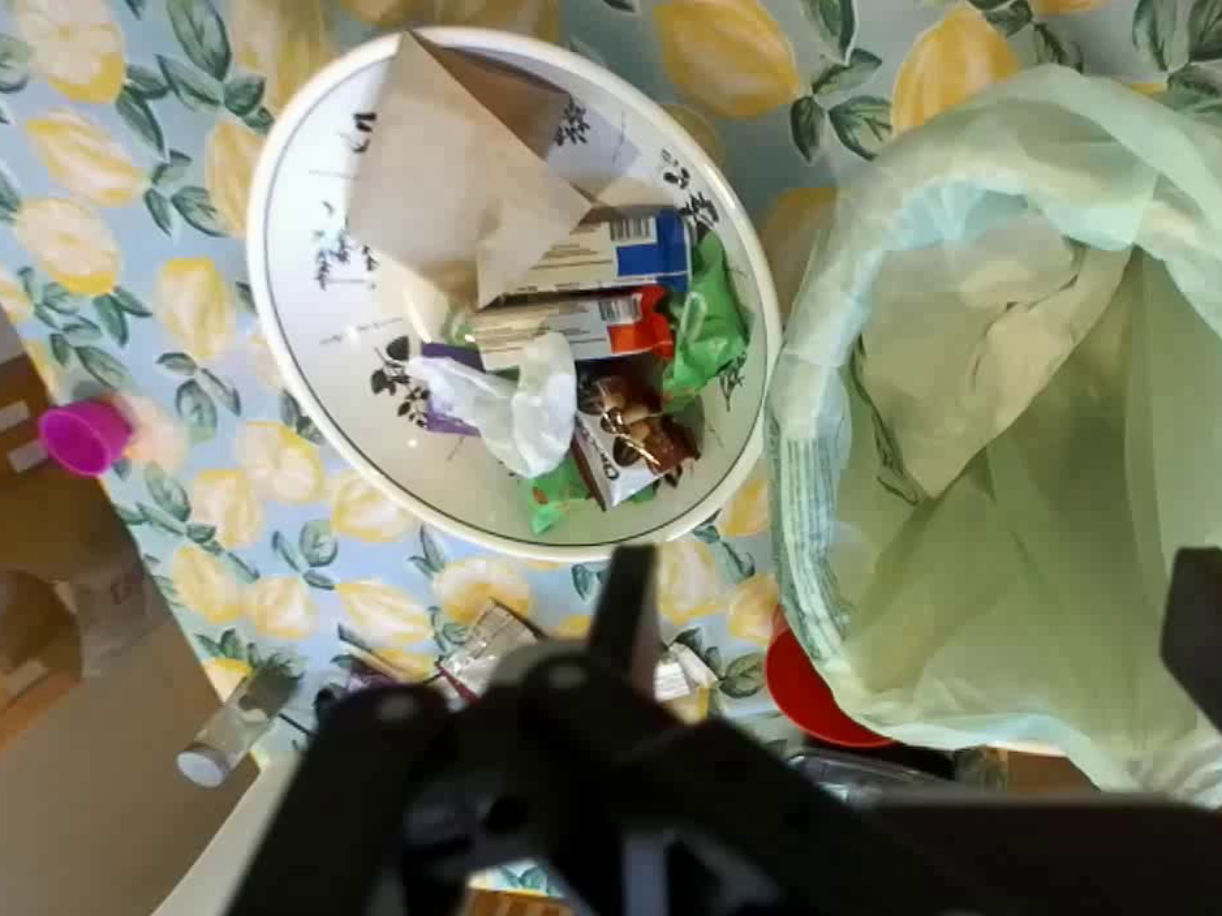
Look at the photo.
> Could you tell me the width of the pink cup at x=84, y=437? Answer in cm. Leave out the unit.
7
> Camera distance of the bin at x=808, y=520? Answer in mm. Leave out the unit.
411
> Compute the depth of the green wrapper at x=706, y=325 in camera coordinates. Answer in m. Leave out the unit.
0.55
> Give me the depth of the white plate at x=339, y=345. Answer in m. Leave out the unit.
0.63
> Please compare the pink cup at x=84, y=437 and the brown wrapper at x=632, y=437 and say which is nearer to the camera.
brown wrapper
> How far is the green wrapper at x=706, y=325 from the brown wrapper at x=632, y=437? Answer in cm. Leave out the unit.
9
